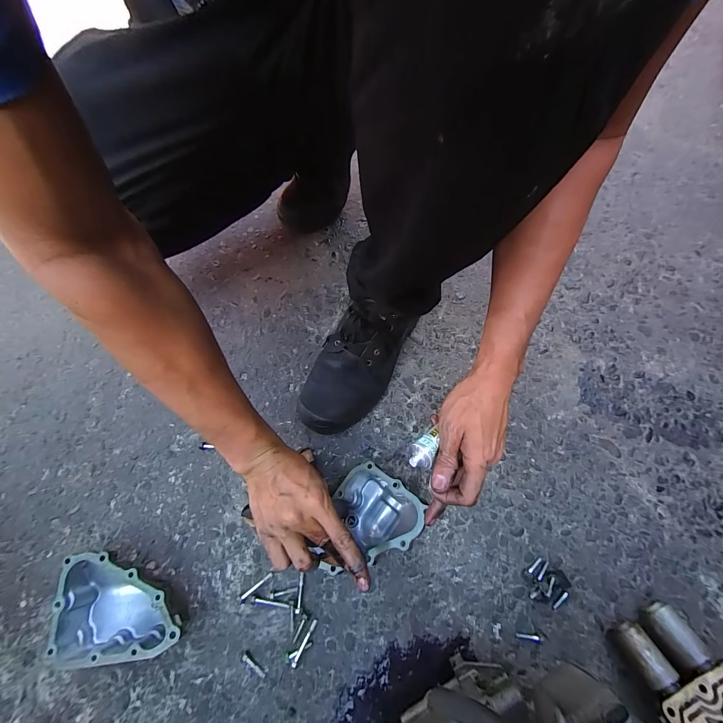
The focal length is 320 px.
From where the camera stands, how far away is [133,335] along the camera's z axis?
0.260m

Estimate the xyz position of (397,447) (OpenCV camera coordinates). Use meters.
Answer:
(0.054, 0.131, 0.484)

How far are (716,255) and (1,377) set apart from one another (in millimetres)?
1262

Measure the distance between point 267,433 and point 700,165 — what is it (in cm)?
95.9

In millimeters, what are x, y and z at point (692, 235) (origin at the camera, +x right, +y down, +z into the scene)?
(611, -232, 588)

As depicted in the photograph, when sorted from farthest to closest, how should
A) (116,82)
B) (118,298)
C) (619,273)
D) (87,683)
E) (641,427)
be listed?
(619,273)
(641,427)
(87,683)
(116,82)
(118,298)

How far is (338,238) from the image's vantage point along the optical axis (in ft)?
2.032

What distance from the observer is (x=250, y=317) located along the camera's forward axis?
56.8cm

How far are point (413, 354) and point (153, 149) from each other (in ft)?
1.420

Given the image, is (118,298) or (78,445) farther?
(78,445)

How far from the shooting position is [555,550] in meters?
0.431

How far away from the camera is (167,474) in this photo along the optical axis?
0.475 metres

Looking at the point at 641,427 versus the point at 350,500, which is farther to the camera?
the point at 641,427

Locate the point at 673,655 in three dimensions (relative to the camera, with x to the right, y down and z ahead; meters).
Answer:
(0.351, 0.331, 0.359)

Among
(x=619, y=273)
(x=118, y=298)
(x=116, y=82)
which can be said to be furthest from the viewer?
(x=619, y=273)

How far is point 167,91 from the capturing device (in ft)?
1.179

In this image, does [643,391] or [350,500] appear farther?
[643,391]

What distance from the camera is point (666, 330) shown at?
0.534 metres

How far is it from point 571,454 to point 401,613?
32.5cm

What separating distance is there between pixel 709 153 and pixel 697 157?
2.7 centimetres

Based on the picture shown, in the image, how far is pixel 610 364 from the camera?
1.695 ft

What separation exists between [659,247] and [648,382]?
26.9 centimetres

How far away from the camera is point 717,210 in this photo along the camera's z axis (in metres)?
0.604
